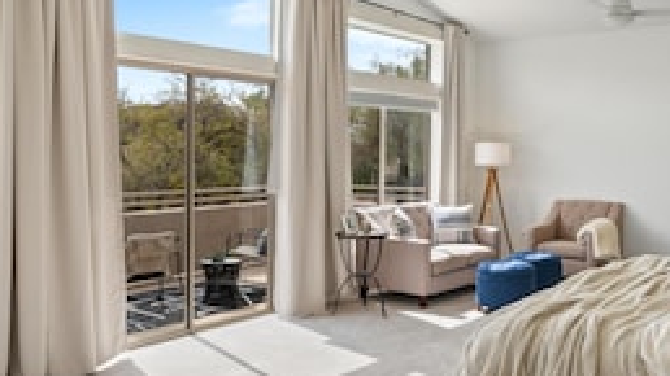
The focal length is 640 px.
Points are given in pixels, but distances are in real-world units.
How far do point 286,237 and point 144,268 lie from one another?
1063mm

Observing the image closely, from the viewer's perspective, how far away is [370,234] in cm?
543

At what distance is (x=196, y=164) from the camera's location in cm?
504

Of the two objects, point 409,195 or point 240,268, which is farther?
point 409,195

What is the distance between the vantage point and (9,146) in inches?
149

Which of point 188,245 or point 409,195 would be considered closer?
point 188,245

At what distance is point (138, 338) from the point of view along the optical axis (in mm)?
4702

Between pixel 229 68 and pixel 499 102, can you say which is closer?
pixel 229 68

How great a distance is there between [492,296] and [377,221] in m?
1.26

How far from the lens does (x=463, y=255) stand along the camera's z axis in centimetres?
570

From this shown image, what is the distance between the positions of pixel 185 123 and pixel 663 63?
4658 millimetres

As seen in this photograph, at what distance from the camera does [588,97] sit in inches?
261

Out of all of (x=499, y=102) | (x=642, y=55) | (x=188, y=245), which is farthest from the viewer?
(x=499, y=102)

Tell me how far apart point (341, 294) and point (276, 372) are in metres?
1.75

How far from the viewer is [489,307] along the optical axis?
5.10 metres

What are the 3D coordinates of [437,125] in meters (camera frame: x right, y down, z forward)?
(1.22, -0.72, 7.14)

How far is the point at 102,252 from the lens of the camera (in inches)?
166

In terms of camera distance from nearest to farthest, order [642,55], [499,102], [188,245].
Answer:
1. [188,245]
2. [642,55]
3. [499,102]

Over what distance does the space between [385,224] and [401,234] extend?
17 centimetres

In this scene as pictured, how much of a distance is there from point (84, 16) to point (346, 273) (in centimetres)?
296

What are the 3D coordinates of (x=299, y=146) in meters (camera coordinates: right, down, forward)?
(-0.23, -0.35, 5.29)

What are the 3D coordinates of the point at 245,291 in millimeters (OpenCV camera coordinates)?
(-676, 849, 5568)

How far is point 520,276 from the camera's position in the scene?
499 cm
